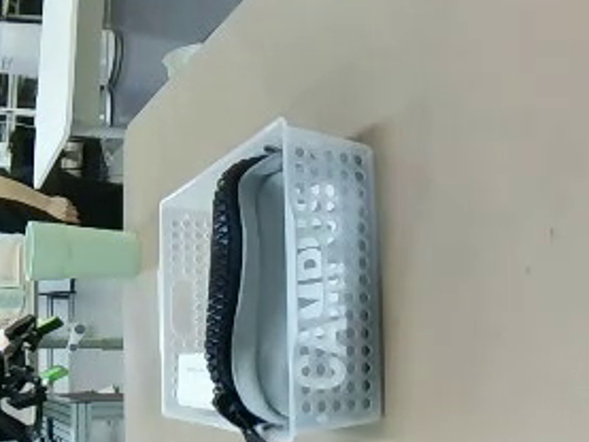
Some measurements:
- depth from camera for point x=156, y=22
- About 3546 mm
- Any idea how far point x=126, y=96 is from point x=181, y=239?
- About 3230 mm
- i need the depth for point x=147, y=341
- About 1039 mm
